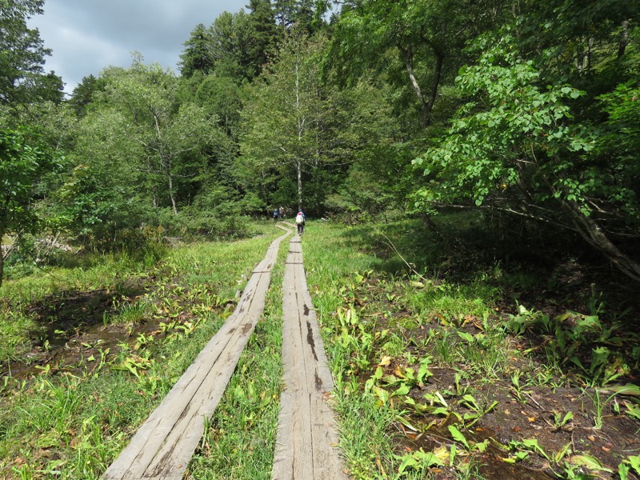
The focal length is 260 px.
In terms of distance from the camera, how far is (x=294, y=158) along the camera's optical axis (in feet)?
74.7

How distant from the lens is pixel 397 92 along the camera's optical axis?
45.4 feet

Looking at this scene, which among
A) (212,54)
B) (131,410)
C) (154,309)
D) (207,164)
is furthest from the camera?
(212,54)

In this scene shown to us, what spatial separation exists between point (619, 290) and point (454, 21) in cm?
762

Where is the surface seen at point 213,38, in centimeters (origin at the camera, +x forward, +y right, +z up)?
(5081, -2104, 3963)

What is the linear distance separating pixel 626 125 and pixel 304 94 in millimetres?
23532

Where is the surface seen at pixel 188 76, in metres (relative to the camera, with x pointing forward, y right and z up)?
(51.28, -26.16, 32.52)

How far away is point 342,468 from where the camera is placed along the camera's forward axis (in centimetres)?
202

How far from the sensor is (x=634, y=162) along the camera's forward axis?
3.17 metres

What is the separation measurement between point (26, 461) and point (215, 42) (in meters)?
65.8

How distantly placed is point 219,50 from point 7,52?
50605 millimetres

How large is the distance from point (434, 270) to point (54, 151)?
8556 millimetres

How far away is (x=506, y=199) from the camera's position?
496cm

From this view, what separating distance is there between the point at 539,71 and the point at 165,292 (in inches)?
331

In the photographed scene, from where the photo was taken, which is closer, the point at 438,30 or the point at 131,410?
the point at 131,410

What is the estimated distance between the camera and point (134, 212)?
36.3 ft

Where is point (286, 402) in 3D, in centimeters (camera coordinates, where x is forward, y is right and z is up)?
(271, -35, -171)

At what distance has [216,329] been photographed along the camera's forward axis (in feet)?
14.7

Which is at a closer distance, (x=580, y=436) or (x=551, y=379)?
(x=580, y=436)

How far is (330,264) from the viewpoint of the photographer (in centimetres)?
804

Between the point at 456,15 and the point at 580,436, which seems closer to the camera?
the point at 580,436

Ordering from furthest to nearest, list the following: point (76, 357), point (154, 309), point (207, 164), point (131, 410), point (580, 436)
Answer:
point (207, 164)
point (154, 309)
point (76, 357)
point (131, 410)
point (580, 436)

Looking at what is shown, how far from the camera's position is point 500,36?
521 cm
